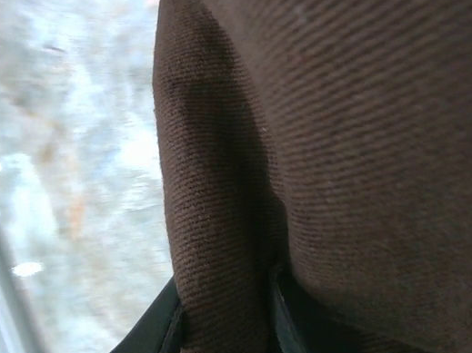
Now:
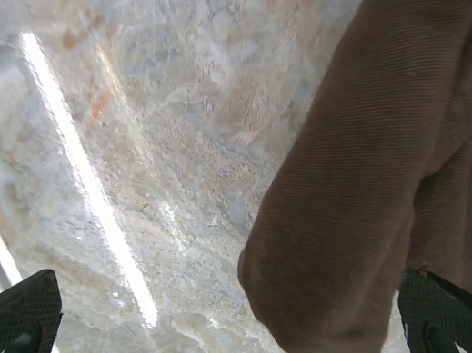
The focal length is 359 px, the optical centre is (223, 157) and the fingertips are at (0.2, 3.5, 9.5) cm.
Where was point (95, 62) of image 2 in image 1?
[66, 172]
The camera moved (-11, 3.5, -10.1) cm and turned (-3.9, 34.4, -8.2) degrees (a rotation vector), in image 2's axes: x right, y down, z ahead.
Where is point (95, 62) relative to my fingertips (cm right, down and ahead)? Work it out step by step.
In image 1: (66, 172)
Lens distortion: small
Corrected for the turn = (66, 172) rotated by (3.9, -34.4, 8.2) degrees = (-351, 86)
Shift in x = -351 - 95 = -446 px
Pixels from centre = -351 - 223 = -574 px
Depth = (focal length × move right - pixels from centre × move ahead) / shift = (359 × (-11) - (-574) × (-10.1)) / (-446) = (-3949 - 5797.4) / (-446) = -9746.4 / (-446) = 21.9 cm
Right of the camera = (x - centre x) × depth / focal length = (95 - 223) × 21.9 / 359 = -7.8 cm
Down from the camera = (y - centre y) × depth / focal length = (62 - 157) × 21.9 / 359 = -5.8 cm
Offset = (right, down, depth) - fingertips = (-7.8, -5.8, 21.9) - (0.2, 3.5, 9.5) = (-8.0, -9.3, 12.4) cm
Between the fingers? no
